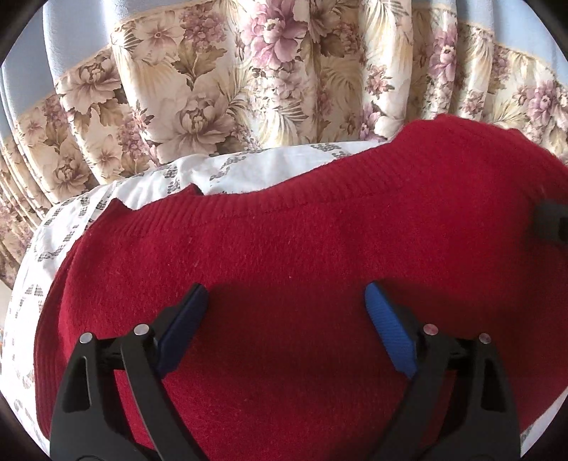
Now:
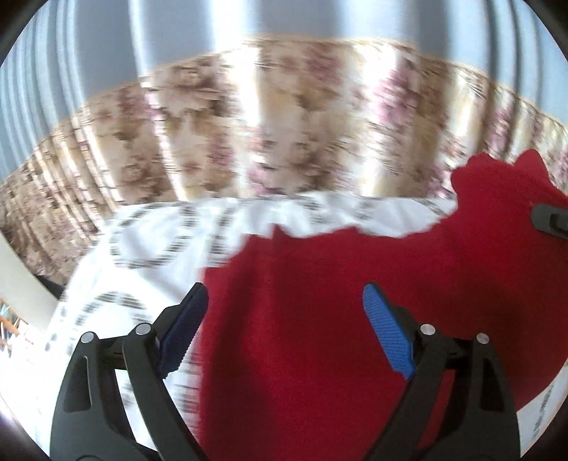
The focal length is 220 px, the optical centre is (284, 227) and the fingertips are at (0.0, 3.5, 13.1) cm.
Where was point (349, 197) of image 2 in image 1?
[225, 156]
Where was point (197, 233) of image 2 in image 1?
[84, 221]
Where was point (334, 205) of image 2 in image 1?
[191, 167]
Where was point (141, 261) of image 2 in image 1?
[45, 254]
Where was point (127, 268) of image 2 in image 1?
[37, 261]
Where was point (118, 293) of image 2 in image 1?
[34, 285]
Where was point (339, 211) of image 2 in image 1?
[192, 173]
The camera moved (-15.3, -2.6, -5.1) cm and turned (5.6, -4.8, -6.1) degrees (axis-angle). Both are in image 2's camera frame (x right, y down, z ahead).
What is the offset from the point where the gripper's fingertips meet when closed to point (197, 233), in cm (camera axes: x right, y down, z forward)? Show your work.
Same point in image 1: (84, 221)
Lens distortion: too large to triangulate
Depth by eye ≈ 29.6 cm
Right of the camera ≈ -12.4 cm
Down from the camera ≈ 0.9 cm
Offset = (right, down, depth) - fingertips = (-12.4, 0.9, 29.6) - (0.0, 3.5, 13.1) = (-12.4, -2.6, 16.5) cm
Between the fingers? no
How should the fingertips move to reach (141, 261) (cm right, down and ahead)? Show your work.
Same point in image 1: (45, 254)
Lens distortion: too large to triangulate
Depth by eye ≈ 25.6 cm
Right of the camera ≈ -19.9 cm
Down from the camera ≈ 4.8 cm
Offset = (right, down, depth) - fingertips = (-19.9, 4.8, 25.6) - (0.0, 3.5, 13.1) = (-19.9, 1.3, 12.5) cm
Between the fingers? no
